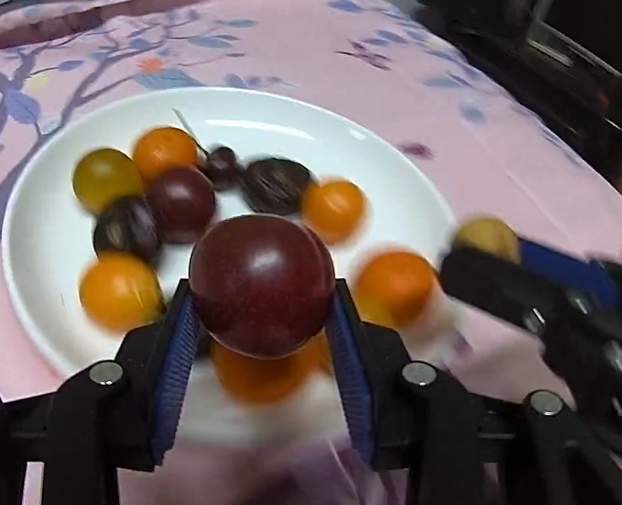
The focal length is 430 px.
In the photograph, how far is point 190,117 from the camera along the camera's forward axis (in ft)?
0.96

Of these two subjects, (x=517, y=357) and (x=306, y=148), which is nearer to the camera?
(x=517, y=357)

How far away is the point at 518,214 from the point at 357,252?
6.22 inches

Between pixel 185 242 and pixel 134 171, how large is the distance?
0.05 m

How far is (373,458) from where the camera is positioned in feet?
0.24

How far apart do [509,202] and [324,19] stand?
371 millimetres

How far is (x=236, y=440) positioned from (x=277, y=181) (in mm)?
157

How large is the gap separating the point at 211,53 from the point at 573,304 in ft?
1.35

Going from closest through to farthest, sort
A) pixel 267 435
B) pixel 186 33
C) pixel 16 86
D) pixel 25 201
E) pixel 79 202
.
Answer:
pixel 267 435
pixel 25 201
pixel 79 202
pixel 16 86
pixel 186 33

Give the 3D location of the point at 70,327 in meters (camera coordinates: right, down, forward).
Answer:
(-0.108, 0.038, 0.174)

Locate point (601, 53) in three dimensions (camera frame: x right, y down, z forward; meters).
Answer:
(0.964, -0.583, 1.058)

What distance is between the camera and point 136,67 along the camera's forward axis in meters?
0.35

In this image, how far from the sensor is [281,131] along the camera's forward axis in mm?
310

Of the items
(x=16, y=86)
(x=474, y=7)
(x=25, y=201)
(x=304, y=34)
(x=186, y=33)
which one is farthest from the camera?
(x=474, y=7)

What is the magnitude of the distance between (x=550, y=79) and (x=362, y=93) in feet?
2.54

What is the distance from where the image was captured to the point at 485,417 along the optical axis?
0.251 feet

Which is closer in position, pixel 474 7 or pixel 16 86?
pixel 16 86

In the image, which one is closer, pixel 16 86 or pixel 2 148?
pixel 2 148

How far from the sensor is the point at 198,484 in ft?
0.52

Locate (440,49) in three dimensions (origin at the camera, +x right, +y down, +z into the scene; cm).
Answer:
(18.6, -27.0, 53.0)

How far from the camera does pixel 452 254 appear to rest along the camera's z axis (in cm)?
13.3

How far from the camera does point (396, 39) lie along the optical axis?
21.28 inches

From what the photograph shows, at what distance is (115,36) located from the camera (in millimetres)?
396
